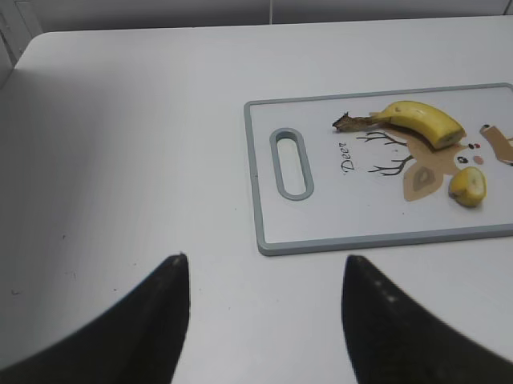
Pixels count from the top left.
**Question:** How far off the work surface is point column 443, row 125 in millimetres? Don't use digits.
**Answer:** Thirty-four millimetres.

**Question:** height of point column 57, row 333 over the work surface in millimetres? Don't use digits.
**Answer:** Zero millimetres.

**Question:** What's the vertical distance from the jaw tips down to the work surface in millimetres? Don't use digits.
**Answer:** Two hundred twenty-three millimetres.

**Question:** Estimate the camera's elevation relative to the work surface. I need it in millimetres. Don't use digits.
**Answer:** Three hundred thirty-six millimetres.

